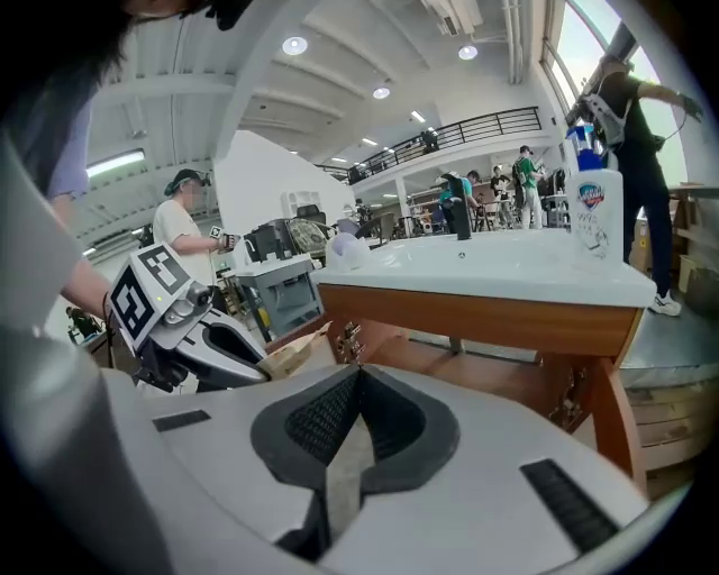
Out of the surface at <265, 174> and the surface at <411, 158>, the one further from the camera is the surface at <411, 158>.
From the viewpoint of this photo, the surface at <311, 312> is 1.31 metres away.
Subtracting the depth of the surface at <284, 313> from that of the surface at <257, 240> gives 1.46 metres.
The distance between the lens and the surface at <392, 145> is 5.54 metres.
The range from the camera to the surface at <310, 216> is 2.53 metres.
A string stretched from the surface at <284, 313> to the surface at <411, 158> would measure 6.56 metres.
